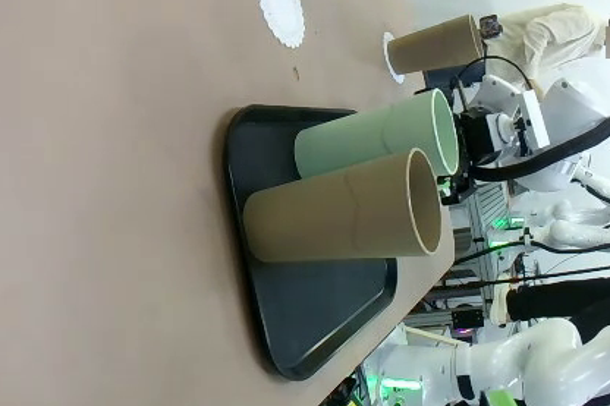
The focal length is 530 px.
The span of the tan-brown cup at x=370, y=210 along its longest direction is 0.17 metres.
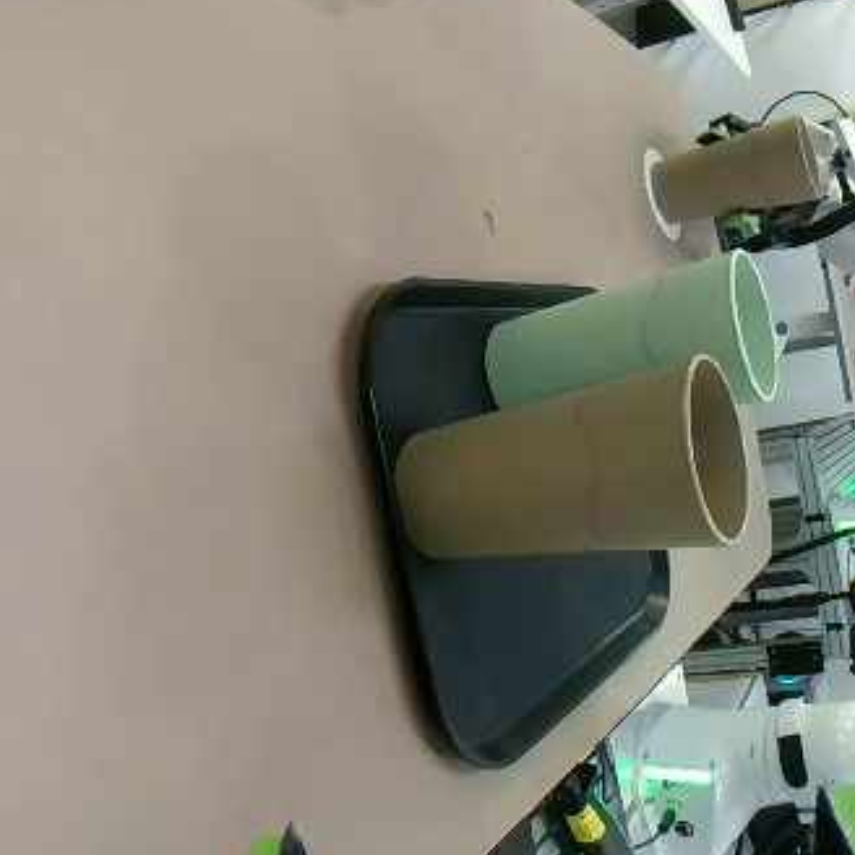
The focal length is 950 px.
The span of the tan cup at x=626, y=465 along its longest direction is 0.17 metres.
